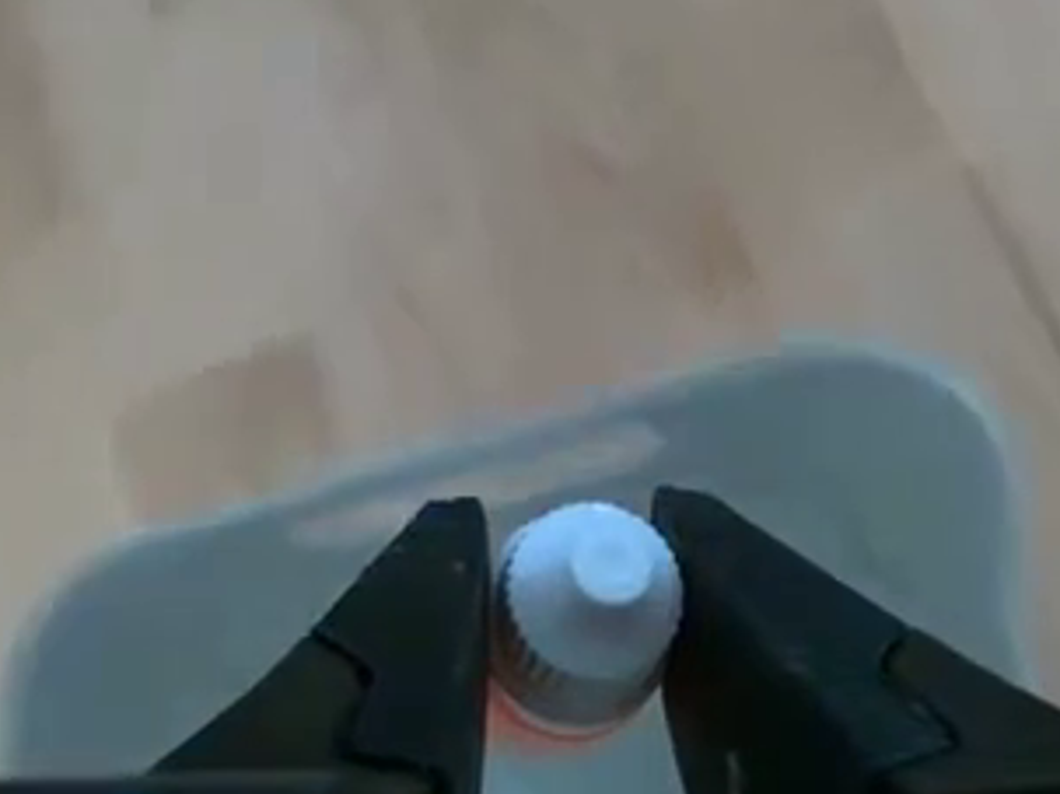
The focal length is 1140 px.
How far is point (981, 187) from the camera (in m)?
0.220
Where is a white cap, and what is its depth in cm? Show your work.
Location: (589, 578)
Endpoints: (584, 680), (598, 505)
Size in the image = √((598 - 584)² + (680 - 505)²) = 176 px
Physical size ≈ 1.3 cm
Depth = focal length · physical size / size in the image = 1140 · 1.3 / 176 = 8.4 cm
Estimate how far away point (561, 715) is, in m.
0.091
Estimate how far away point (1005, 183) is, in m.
0.219
